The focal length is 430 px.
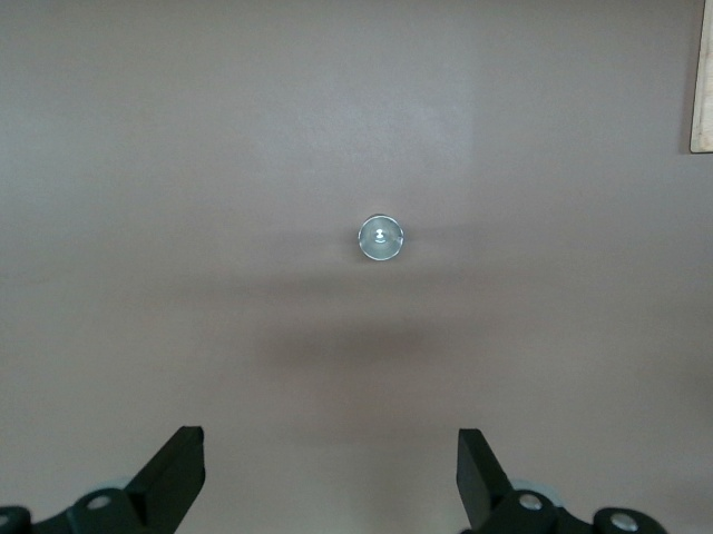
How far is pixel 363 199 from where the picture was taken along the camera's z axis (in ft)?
1.857

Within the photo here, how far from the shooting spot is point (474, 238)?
0.576m

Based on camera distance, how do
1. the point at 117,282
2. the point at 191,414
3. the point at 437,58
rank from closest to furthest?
the point at 437,58 → the point at 117,282 → the point at 191,414

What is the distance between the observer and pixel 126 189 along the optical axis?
565mm

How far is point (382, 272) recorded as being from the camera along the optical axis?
1.922 ft

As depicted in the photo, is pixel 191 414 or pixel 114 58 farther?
pixel 191 414

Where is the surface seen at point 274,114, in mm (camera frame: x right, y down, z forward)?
(-108, -200, 544)

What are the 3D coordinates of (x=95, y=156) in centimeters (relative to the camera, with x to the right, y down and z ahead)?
(-34.4, -15.0, 55.6)

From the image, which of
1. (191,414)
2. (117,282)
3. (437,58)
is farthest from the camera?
(191,414)

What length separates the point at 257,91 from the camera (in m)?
0.539

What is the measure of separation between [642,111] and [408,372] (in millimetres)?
456

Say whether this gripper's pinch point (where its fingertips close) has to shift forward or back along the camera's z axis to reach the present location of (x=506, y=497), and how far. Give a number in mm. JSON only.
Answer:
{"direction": "back", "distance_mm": 52}

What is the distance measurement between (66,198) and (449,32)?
1.763 ft

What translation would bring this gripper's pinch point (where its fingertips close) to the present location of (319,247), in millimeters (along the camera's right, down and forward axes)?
(-45, -95, 415)

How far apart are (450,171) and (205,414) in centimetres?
48.8

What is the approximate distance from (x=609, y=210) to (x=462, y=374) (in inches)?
11.66

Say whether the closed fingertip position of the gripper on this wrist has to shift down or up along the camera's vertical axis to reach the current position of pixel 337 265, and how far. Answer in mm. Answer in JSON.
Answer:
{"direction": "up", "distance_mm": 71}

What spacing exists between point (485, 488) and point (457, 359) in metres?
0.507

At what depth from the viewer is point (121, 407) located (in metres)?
0.628

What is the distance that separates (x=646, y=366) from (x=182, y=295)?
0.663 metres

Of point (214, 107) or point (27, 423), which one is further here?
point (27, 423)

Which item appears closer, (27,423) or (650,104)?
(650,104)

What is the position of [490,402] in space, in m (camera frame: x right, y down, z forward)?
(0.189, 0.189, 0.624)

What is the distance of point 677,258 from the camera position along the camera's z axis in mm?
578

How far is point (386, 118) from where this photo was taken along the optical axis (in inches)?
21.45

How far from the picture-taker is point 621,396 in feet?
2.034

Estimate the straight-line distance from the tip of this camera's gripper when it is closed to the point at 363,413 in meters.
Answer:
0.486
